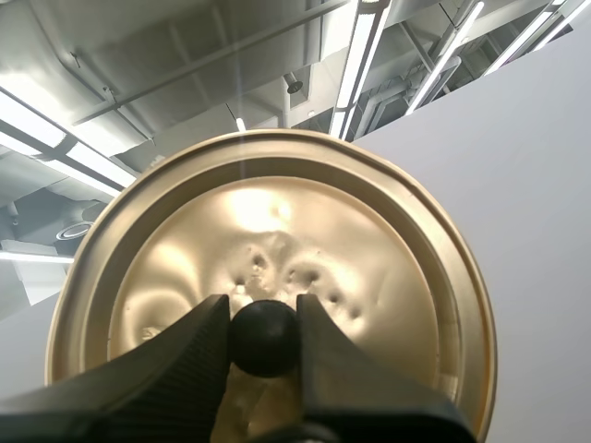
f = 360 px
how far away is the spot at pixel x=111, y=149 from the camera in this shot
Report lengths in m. 1.973 meters
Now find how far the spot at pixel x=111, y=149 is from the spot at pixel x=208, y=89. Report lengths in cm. 63.5 centimeters
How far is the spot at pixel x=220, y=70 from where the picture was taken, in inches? 71.8 inches
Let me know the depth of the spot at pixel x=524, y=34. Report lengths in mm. 2649 millimeters
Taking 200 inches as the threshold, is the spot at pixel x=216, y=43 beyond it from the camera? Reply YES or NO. NO
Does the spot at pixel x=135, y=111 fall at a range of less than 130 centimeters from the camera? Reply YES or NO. NO
